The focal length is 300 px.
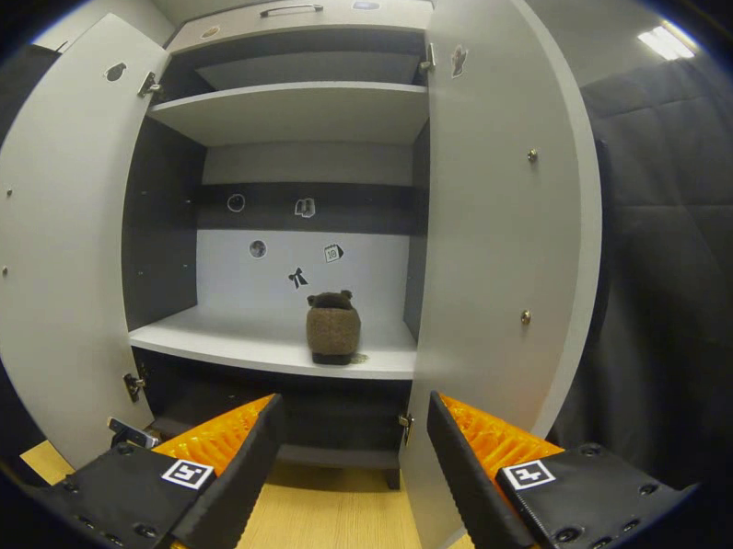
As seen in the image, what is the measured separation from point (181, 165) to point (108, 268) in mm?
314

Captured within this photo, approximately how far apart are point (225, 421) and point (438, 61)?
0.456m

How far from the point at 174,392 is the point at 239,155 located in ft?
2.030

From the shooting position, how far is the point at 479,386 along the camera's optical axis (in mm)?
187

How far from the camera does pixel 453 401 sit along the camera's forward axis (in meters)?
0.134

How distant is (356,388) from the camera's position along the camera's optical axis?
62.3 cm

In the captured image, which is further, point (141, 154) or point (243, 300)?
point (243, 300)

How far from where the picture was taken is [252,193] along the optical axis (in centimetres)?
61.6

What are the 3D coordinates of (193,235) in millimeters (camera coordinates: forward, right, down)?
(606, -406, -105)

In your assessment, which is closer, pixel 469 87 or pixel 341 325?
pixel 469 87

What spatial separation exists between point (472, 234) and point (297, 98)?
37.7 centimetres

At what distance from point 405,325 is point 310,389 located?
0.267 meters

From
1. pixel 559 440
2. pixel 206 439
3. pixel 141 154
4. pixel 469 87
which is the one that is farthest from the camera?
pixel 559 440

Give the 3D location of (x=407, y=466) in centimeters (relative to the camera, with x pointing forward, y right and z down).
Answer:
(33.4, 6.1, 31.0)

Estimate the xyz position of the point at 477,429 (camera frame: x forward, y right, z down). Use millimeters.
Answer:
(104, 48, 76)

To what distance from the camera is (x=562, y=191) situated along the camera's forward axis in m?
0.115

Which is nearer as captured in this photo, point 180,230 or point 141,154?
point 141,154

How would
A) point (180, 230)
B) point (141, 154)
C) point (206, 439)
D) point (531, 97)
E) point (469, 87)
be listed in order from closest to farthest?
point (206, 439)
point (531, 97)
point (469, 87)
point (141, 154)
point (180, 230)

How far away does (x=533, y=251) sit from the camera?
5.55 inches

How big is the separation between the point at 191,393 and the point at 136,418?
0.581ft

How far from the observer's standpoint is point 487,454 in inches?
3.34

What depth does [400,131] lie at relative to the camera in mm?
522

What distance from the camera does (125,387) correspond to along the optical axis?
326 mm
